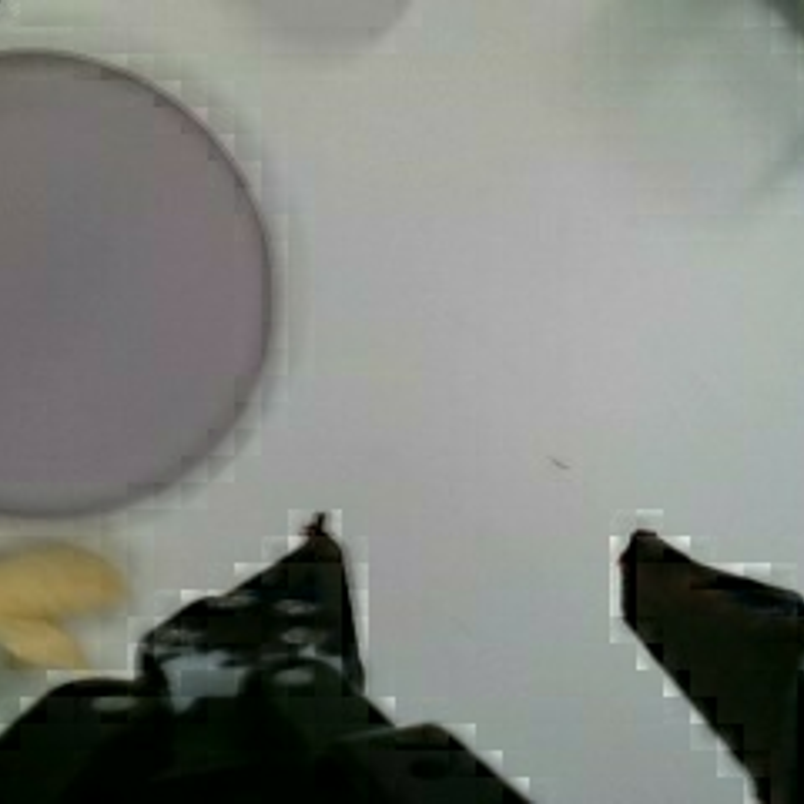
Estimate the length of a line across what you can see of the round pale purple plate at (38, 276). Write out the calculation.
True size ≈ 22.6 cm
Edge pixels: (38, 51), (38, 514)
Size in pixels = 514 − 51 = 463 px
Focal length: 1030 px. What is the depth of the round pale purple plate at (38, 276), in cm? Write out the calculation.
Depth = focal length × true size ÷ size in pixels = 1030 × 22.6 ÷ 463 = 50.3 cm
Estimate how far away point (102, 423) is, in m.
0.506
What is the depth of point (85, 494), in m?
0.505
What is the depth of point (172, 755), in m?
0.105
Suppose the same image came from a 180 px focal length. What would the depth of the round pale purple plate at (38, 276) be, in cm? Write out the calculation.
Depth = focal length × true size ÷ size in pixels = 180 × 22.6 ÷ 463 = 8.8 cm
